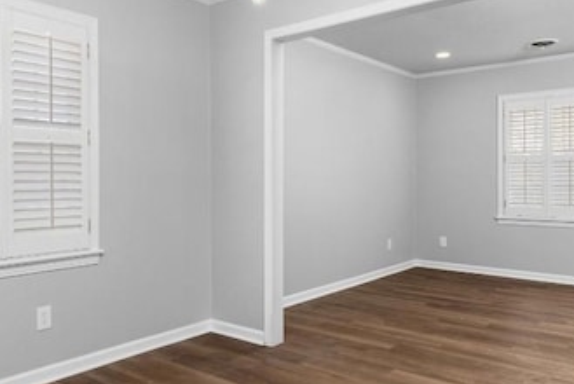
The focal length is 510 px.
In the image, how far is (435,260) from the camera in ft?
23.7

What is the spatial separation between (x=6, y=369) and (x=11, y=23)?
201 centimetres

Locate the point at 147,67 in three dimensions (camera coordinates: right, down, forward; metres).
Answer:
(-1.02, -0.91, 3.64)

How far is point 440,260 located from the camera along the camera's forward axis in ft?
23.6

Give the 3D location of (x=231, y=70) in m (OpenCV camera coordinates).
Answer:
(-0.45, -0.97, 4.00)

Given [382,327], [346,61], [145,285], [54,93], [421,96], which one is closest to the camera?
[54,93]

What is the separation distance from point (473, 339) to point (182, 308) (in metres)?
2.29

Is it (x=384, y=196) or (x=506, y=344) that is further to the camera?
(x=384, y=196)

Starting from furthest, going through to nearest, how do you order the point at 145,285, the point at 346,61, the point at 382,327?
1. the point at 346,61
2. the point at 382,327
3. the point at 145,285

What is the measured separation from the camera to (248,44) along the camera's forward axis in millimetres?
3882

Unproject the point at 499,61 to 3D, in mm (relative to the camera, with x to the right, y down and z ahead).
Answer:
(2668, -1644, 6490)

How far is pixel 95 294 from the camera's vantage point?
3335 mm

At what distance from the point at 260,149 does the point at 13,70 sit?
5.67 ft

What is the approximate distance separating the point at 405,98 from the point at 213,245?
409cm

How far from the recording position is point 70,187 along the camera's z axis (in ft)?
10.4

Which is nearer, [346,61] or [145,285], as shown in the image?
[145,285]

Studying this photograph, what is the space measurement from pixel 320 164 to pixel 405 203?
6.89ft

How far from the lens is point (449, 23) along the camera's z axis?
4.80 meters

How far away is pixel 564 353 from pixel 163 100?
344 cm

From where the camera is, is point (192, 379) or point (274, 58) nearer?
point (192, 379)

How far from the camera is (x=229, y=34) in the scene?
4.00m

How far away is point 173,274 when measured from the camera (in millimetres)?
3870

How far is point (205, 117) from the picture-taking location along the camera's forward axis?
410 cm
